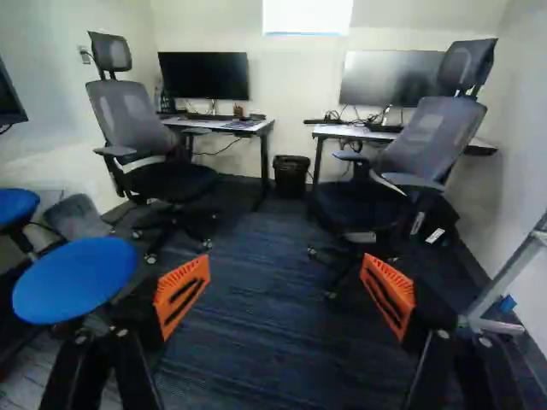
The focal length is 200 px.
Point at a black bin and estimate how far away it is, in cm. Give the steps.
Pixel: (291, 173)
Endpoints: (291, 155), (291, 198)
Span in pixels = 198 - 155 = 43 px
True span ≈ 44.2 cm
Depth = focal length · true span / span in pixels = 200 · 44.2 / 43 = 205.6 cm
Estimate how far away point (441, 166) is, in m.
0.853
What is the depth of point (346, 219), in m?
0.948
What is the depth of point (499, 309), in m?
1.115
